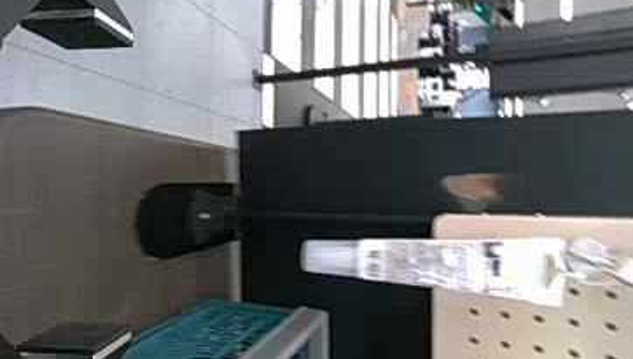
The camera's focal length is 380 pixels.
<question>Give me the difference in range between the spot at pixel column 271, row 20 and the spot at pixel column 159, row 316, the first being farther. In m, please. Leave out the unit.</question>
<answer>1.91</answer>
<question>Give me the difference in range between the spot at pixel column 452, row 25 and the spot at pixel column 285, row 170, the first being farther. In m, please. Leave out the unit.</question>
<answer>5.82</answer>
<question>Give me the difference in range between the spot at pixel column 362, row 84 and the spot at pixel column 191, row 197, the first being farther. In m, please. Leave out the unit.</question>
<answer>4.16</answer>
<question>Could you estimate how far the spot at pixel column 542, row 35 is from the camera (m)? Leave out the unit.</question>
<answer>1.82</answer>
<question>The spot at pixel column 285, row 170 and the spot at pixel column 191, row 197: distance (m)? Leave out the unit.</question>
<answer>0.13</answer>
